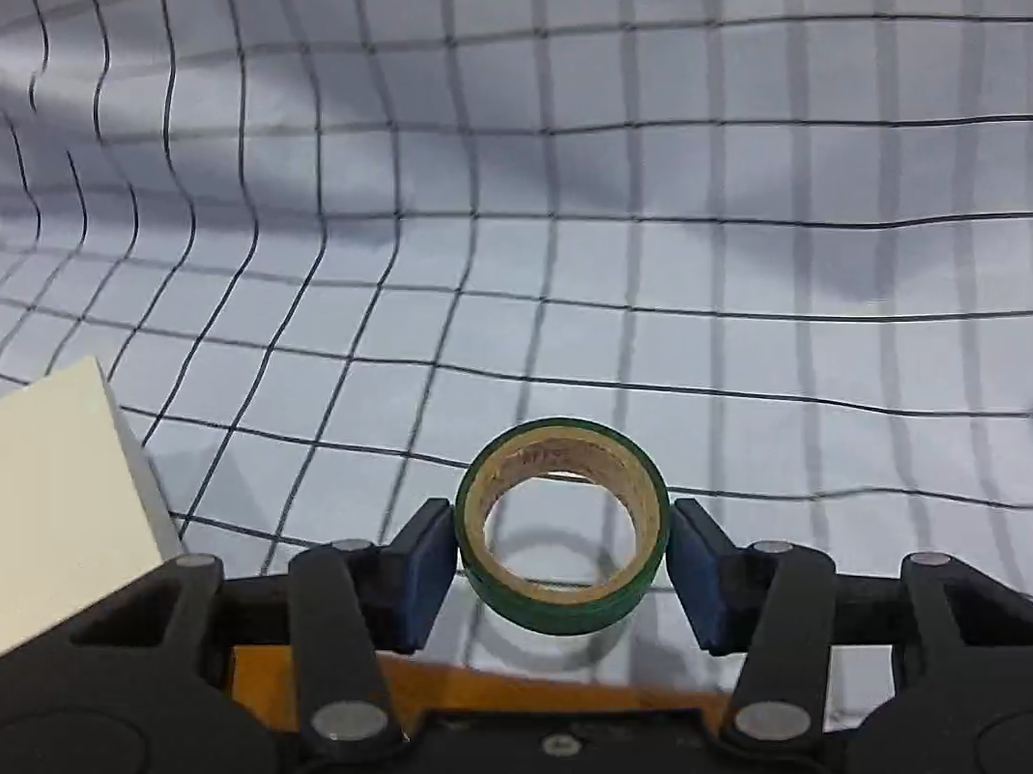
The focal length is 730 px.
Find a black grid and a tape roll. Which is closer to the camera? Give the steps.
Black grid: pixel (839, 123), depth ≈ 25.4 cm
Tape roll: pixel (555, 445), depth ≈ 15.3 cm
Comparison: 15.3 < 25.4
Closer: tape roll
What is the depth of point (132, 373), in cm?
26.4
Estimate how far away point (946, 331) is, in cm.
26.2
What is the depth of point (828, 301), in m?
0.280
